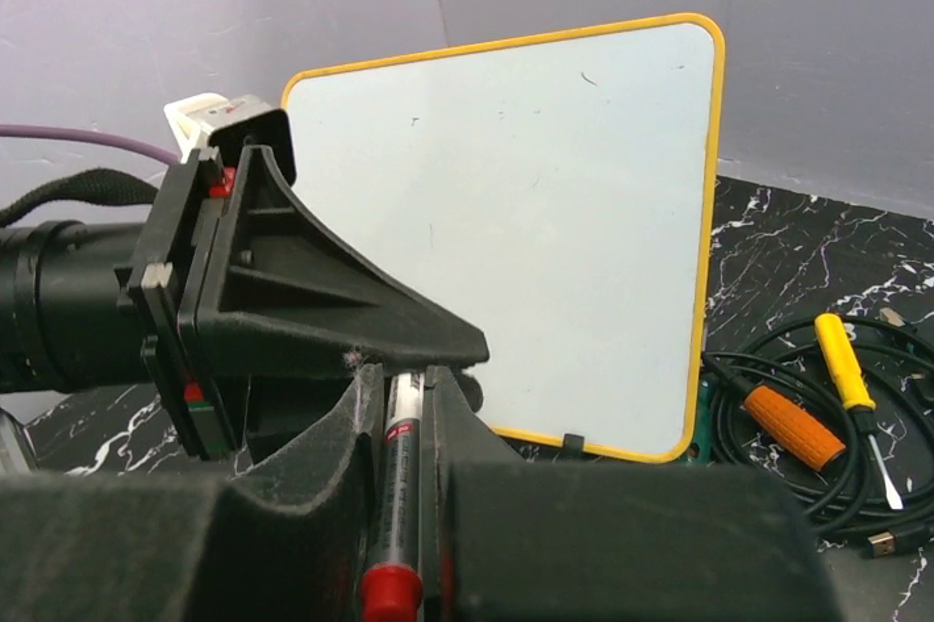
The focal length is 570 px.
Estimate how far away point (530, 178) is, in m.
0.393
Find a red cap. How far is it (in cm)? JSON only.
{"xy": [391, 581], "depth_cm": 7.7}
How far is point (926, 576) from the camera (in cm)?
31.7
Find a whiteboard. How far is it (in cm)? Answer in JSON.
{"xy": [507, 158], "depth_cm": 40.0}
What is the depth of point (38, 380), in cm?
18.1
